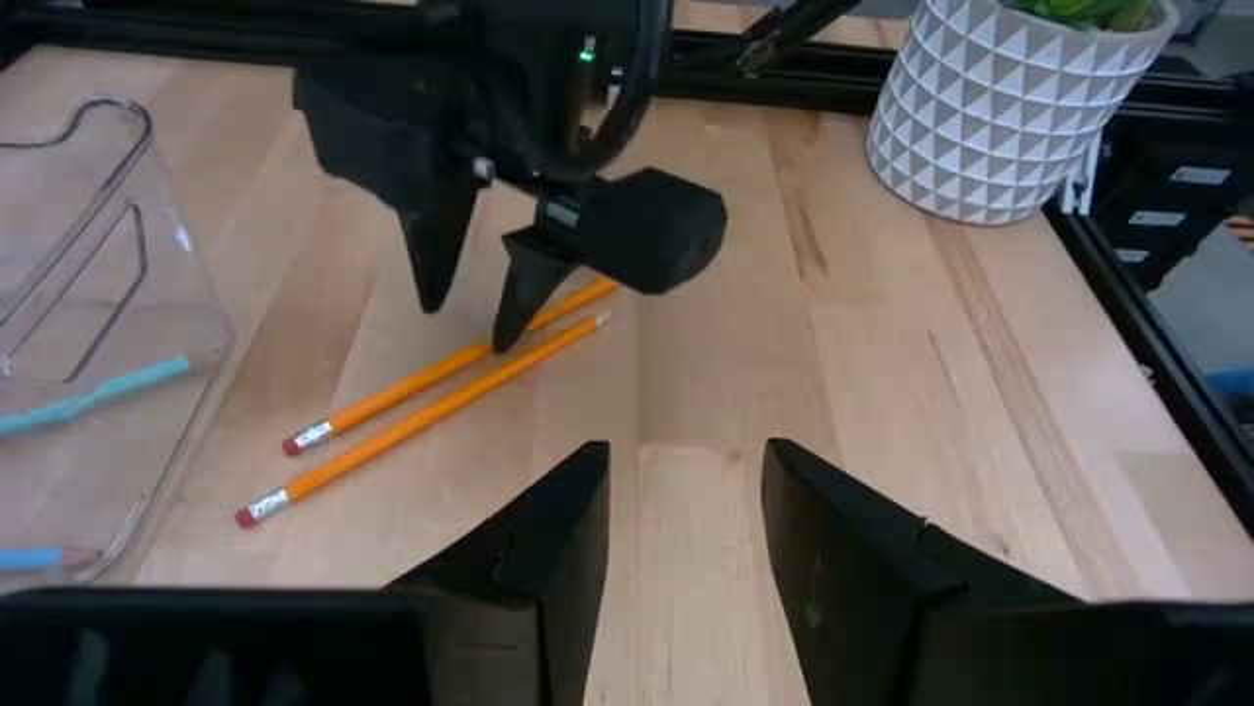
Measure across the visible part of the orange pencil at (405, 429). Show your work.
True size: about 18.5 cm
Endpoints: (237, 522), (608, 318)
Size in the image = sqrt((608 - 237)^2 + (522 - 318)^2) = 423 px
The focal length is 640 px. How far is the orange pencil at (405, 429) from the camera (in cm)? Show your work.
Distance = focal length * true size / size in the image = 640 * 18.5 / 423 = 28.0 cm
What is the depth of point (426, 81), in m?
0.199
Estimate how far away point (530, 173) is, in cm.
23.7
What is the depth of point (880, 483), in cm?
28.4
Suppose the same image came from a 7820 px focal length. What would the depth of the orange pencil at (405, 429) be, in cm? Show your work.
Distance = focal length * true size / size in the image = 7820 * 18.5 / 423 = 342.0 cm
